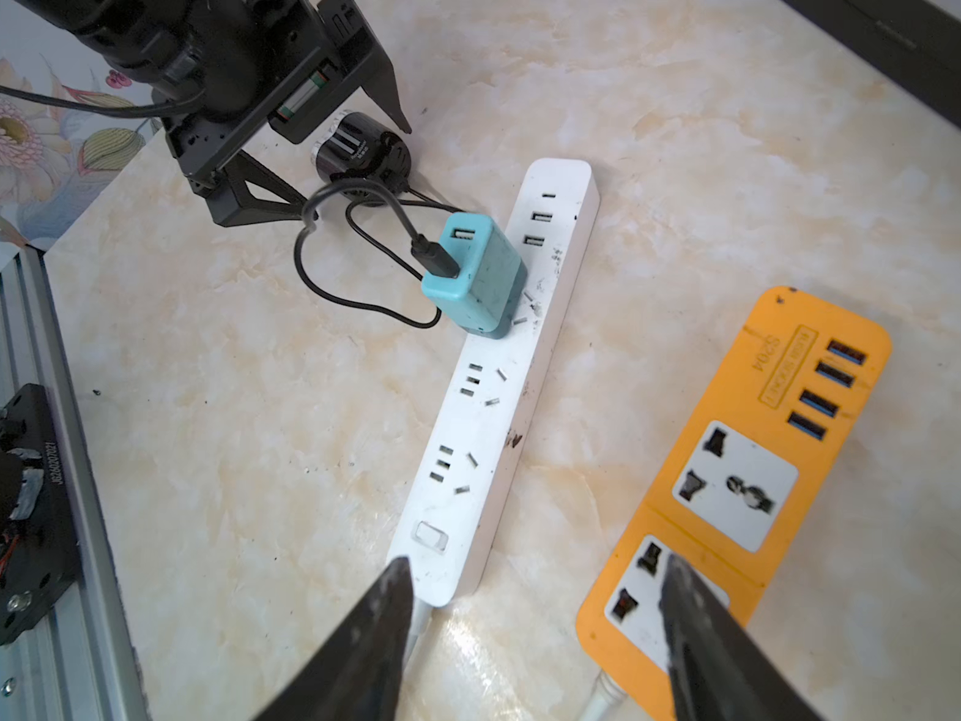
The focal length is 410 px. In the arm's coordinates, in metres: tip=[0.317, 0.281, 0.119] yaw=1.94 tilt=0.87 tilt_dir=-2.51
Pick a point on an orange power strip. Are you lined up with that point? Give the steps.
Orange power strip: at (739, 480)
Going straight down, the gripper lands at: (605, 556)
Gap right in the image ≈ 0.058 m
Gap up in the image ≈ 0.028 m
Image right, in the arm's axes = (cos(yaw), sin(yaw)) = (cos(1.94), sin(1.94)) = (-0.361, 0.933)
Image up, in the arm's axes = (-sin(yaw), cos(yaw)) = (-0.933, -0.361)
Move = gap right × image right + gap up × image up = 0.058 × (-0.361, 0.933) + 0.028 × (-0.933, -0.361) = (-0.047, 0.044) m
Target = tip + move = (0.317, 0.281) + (-0.047, 0.044) = (0.270, 0.325) m
Length of the move = √((-0.047)² + 0.044²) = 0.064 m
Lined up (within 0.02 m)? 0.064 ≥ 0.02, so no
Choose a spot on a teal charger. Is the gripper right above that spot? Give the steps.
Teal charger: at (478, 297)
Going straight down, the gripper lands at: (605, 556)
Gap right in the image ≈ -0.040 m
Gap up in the image ≈ 0.098 m
Image right, in the arm's axes = (cos(yaw), sin(yaw)) = (cos(1.94), sin(1.94)) = (-0.361, 0.933)
Image up, in the arm's axes = (-sin(yaw), cos(yaw)) = (-0.933, -0.361)
Move = gap right × image right + gap up × image up = -0.040 × (-0.361, 0.933) + 0.098 × (-0.933, -0.361) = (-0.077, -0.073) m
Target = tip + move = (0.317, 0.281) + (-0.077, -0.073) = (0.240, 0.208) m
Length of the move = √((-0.077)² + (-0.073)²) = 0.106 m
Lined up (within 0.02 m)? 0.106 ≥ 0.02, so no
